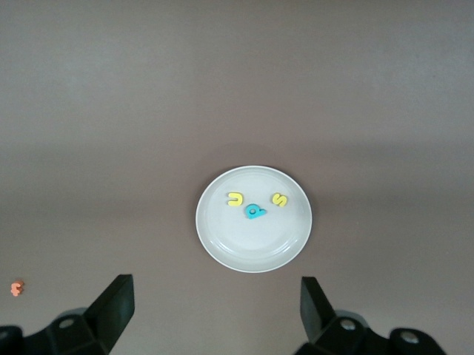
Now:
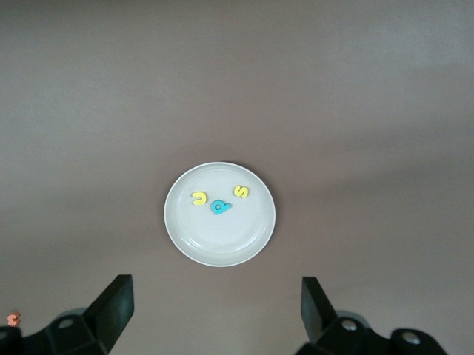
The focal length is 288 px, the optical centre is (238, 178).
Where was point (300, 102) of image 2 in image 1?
[358, 117]
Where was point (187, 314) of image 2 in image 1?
[200, 313]
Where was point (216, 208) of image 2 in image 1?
[250, 212]
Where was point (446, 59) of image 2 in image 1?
out of view
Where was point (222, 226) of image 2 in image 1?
[253, 231]
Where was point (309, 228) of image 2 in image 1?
[341, 245]
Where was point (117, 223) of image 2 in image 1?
[144, 212]
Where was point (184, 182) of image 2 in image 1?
[223, 181]
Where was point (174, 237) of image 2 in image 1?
[203, 235]
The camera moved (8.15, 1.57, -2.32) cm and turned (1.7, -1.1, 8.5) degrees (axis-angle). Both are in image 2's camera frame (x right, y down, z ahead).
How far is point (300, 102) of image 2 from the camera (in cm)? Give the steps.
In image 1: (358, 117)
Lens distortion: small
With the camera's turn undone = (358, 117) rotated by (-1.7, 1.1, -8.5) degrees = (354, 108)
Shift in x = 354 − 300 = 54 px
Pixels from centre = 354 − 238 = 116 px
Depth = (focal length × move right − pixels from centre × move ahead) ÷ shift = (288 × 8.15 − 116 × (-2.32)) ÷ 54 = (2347.2 − (-269.12)) ÷ 54 = 2616.32 ÷ 54 = 48.5 cm
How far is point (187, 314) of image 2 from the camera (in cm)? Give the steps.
In image 1: (200, 313)
Lens distortion: small
With the camera's turn undone = (200, 313) rotated by (-1.7, 1.1, -8.5) degrees = (226, 327)
Shift in x = 226 − 187 = 39 px
Pixels from centre = 226 − 238 = -12 px
Depth = (focal length × move right − pixels from centre × move ahead) ÷ shift = (288 × 8.15 − (-12) × (-2.32)) ÷ 39 = (2347.2 − 27.84) ÷ 39 = 2319.36 ÷ 39 = 59.5 cm
